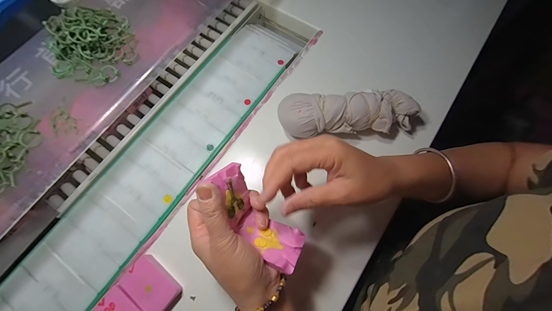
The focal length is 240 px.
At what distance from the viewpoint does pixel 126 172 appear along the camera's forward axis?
366 millimetres

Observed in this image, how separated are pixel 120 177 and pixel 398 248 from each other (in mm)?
421

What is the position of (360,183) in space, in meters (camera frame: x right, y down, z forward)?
(0.076, 0.025, 0.219)

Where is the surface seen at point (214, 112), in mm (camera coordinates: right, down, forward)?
(-100, -69, 394)

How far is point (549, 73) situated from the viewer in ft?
3.193

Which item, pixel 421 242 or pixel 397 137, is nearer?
pixel 421 242

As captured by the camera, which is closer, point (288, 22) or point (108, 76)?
point (108, 76)

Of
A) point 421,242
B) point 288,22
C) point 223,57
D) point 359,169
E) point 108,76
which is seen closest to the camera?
point 359,169

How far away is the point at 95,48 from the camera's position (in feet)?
1.008

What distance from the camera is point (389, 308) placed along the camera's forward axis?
235 millimetres

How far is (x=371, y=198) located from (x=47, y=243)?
1.399ft

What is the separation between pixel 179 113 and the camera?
0.395 meters

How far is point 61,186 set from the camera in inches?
14.65

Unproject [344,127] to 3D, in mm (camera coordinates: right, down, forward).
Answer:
(98, -40, 349)

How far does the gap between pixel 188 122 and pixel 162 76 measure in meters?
0.113

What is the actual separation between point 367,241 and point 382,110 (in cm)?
18.1

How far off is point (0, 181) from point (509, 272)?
483 millimetres

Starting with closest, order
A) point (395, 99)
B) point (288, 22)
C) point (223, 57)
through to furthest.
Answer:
point (395, 99), point (223, 57), point (288, 22)

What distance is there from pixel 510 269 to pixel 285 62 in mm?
379

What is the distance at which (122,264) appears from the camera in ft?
1.077

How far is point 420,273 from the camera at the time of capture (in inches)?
9.35

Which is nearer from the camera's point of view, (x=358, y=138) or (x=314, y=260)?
(x=314, y=260)

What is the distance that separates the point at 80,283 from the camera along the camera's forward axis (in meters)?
0.318
